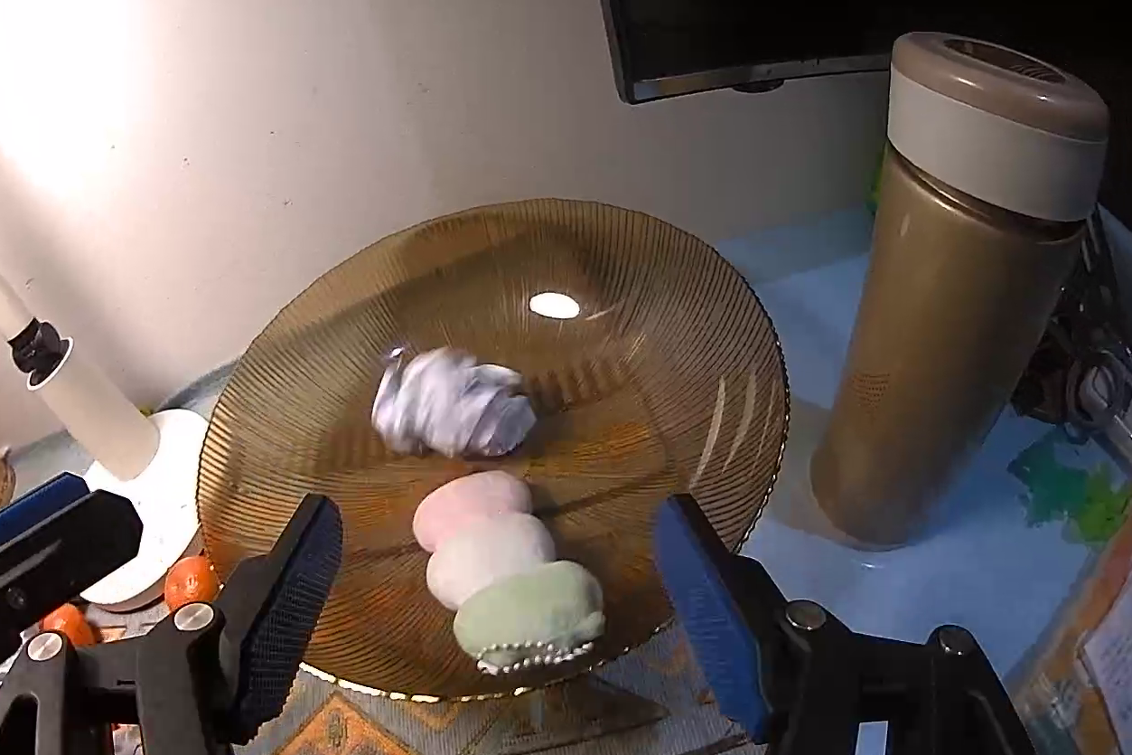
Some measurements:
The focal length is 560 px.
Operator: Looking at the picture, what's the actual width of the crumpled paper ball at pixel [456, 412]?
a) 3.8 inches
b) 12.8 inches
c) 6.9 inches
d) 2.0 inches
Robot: d) 2.0 inches
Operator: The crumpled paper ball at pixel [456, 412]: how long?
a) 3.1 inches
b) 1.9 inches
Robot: a) 3.1 inches
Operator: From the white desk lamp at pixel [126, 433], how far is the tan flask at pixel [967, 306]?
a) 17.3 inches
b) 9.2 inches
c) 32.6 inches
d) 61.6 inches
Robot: a) 17.3 inches
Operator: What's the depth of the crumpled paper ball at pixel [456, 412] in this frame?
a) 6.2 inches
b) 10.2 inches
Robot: b) 10.2 inches
